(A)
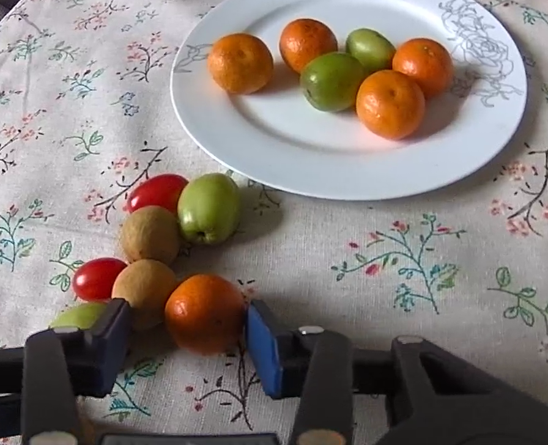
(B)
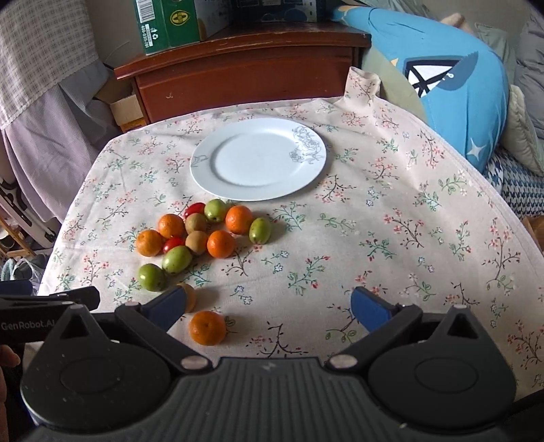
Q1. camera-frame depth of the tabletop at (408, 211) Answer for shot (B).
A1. roughly 0.287 m

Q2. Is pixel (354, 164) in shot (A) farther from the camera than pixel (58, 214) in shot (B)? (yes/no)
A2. no

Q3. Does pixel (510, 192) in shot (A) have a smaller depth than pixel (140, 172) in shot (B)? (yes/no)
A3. yes

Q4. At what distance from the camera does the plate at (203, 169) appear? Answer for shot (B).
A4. roughly 0.356 m

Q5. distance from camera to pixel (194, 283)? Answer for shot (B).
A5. roughly 0.256 m

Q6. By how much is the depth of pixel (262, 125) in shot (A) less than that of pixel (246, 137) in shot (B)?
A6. 0.181 m

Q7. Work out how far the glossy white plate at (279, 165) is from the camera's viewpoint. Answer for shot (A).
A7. roughly 0.206 m

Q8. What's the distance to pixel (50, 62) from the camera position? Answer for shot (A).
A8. roughly 0.319 m

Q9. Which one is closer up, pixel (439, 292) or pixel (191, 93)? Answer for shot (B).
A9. pixel (439, 292)

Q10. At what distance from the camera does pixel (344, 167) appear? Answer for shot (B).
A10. roughly 0.346 m

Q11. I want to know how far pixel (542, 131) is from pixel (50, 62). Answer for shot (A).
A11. roughly 0.349 m

